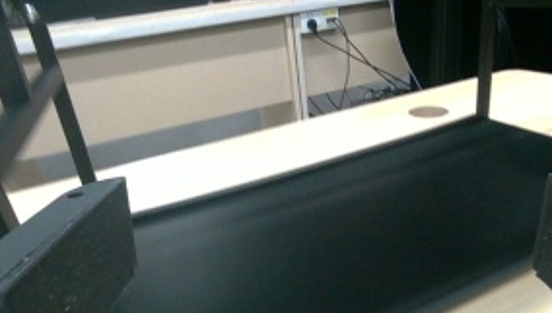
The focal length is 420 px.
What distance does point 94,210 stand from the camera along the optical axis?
0.260 feet

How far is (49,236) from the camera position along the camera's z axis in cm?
6.8

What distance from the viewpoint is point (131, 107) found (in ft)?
5.060

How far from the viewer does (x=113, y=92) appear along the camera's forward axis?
1.505m

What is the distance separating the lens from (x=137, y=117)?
156.1cm

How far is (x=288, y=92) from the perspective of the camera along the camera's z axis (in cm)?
177.1

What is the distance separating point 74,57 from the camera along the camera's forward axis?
4.681 feet

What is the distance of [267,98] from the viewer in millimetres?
1742
